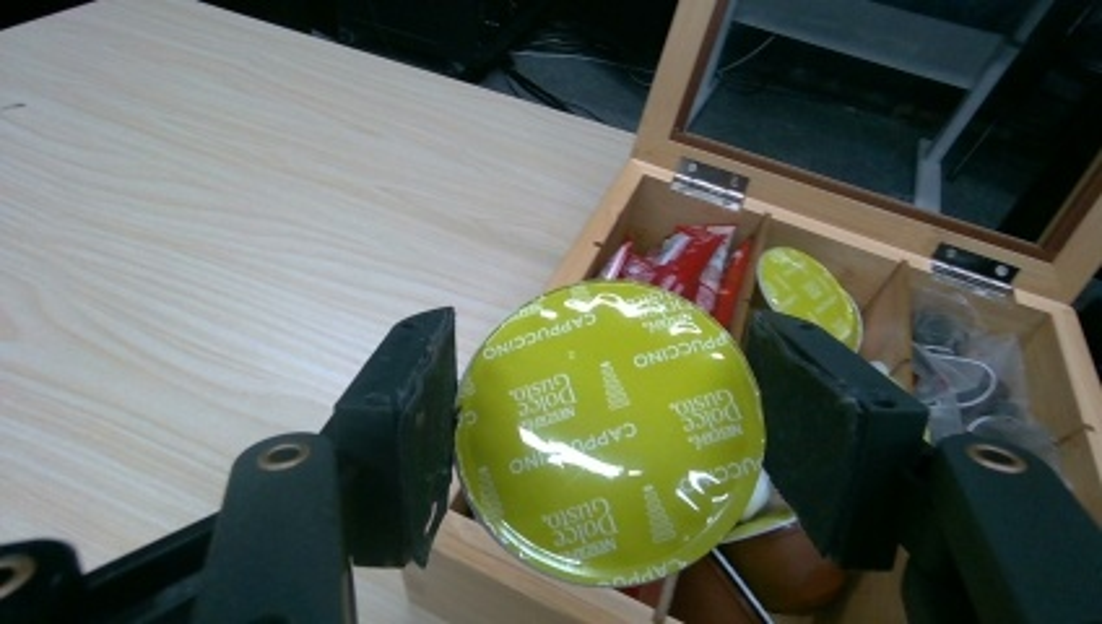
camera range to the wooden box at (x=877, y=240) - 29 centimeters
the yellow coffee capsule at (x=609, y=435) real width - 4 centimeters
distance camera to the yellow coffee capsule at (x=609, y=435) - 8 centimeters
